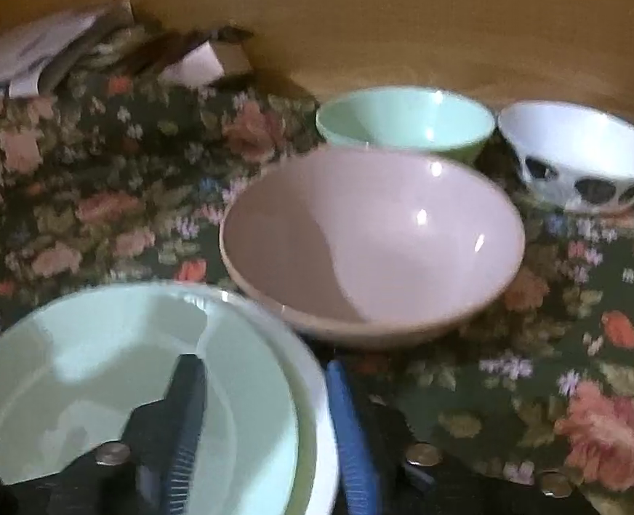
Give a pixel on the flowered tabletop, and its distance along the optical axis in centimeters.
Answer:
(603, 362), 20.8 centimeters

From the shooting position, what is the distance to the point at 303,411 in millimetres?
176

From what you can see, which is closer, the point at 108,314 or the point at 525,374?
the point at 525,374

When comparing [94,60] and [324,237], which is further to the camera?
[94,60]

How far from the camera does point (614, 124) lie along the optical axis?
1.088 ft

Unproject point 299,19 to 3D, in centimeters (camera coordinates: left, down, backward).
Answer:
(1.2, -22.7, -38.7)

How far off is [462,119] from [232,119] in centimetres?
20.2

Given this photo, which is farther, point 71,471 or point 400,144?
point 400,144

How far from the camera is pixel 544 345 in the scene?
22.4 cm

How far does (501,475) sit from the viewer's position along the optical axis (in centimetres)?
16.4

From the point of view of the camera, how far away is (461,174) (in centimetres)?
26.2

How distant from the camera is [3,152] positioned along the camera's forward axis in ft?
1.20

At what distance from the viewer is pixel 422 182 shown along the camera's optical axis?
27.8cm

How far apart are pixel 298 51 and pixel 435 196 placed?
232 mm

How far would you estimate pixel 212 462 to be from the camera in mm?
174

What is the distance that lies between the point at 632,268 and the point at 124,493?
31.9cm

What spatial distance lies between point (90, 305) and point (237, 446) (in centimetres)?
12.1

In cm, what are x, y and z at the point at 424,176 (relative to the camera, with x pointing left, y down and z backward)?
(-6.9, -5.1, -27.8)
